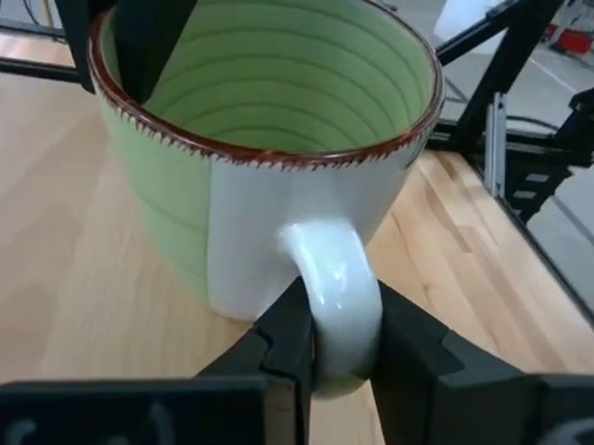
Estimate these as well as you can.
> What's the camera's distance to point <349, 255>?
Depth: 8.4 centimeters.
> How much farther than point <37, 383> is point <300, 124> from the camera?
It's 12.2 centimeters deeper.
> At what distance from the camera does point <340, 293> appear?
Approximately 8.0 centimeters.
> I wonder if point <466, 247> is further away from the camera than point <134, 78>.
yes
> Point <466, 247> is how far from point <349, 255>?
Estimated: 50.3 centimeters.
> Could you estimate how far point <203, 191> is from the camera?
The depth is 8.5 centimeters.
